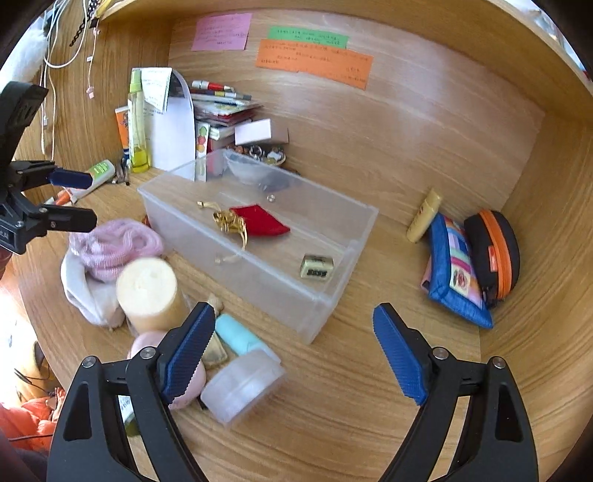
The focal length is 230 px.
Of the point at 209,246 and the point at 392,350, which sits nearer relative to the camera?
the point at 392,350

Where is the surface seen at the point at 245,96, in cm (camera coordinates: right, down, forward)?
(-9.2, -28.4, 36.0)

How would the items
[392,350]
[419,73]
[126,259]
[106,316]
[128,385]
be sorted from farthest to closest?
[419,73], [126,259], [106,316], [392,350], [128,385]

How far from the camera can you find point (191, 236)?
22.4 cm

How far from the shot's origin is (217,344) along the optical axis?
0.607 feet

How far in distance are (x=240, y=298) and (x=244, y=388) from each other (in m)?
0.126

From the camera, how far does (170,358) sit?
2.54 inches

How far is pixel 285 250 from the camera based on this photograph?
30.2 centimetres

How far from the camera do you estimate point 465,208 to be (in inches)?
12.90

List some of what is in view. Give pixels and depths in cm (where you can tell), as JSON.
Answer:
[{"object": "yellow-green bottle", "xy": [137, 126], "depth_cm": 31.8}, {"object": "black-orange case", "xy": [497, 252]}, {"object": "clear plastic bin", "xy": [319, 308]}, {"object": "blue pouch", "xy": [456, 271], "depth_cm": 24.0}, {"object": "gold ribbon", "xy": [230, 221], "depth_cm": 27.7}, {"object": "small dark block", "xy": [316, 268], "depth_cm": 25.6}]

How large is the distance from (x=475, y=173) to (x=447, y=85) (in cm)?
15.6

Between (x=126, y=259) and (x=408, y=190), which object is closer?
(x=126, y=259)

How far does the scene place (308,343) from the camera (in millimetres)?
213

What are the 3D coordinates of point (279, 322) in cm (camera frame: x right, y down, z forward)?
(-1.5, 7.7, 22.5)

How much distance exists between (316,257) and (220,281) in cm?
11.1

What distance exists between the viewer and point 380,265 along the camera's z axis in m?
0.316

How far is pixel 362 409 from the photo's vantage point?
16.9 centimetres

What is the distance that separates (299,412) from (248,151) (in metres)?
0.379
